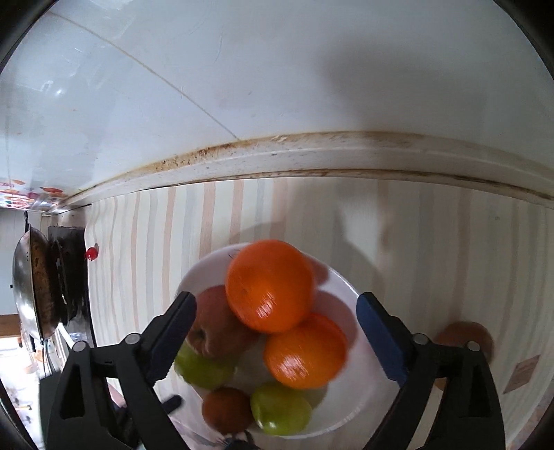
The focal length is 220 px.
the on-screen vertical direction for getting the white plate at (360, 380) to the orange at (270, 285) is up
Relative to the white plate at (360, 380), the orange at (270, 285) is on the left in the image.
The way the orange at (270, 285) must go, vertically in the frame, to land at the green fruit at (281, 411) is down.
